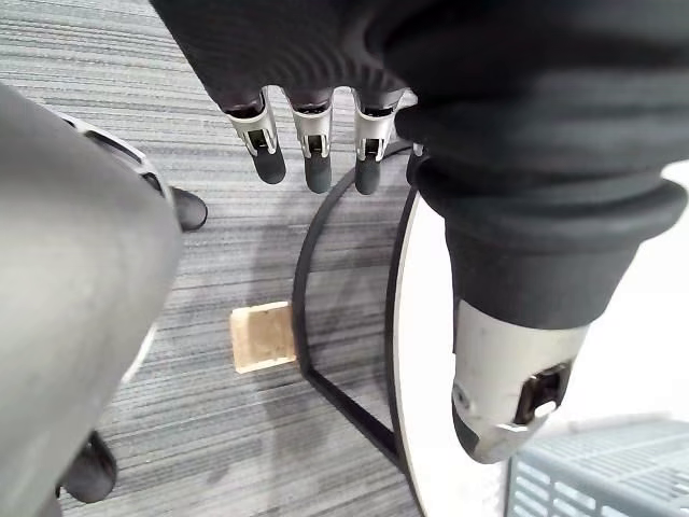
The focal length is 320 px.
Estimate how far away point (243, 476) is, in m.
0.550
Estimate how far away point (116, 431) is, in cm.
49.0
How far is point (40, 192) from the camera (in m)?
0.087
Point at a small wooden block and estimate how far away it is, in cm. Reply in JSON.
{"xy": [262, 327], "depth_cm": 57.1}
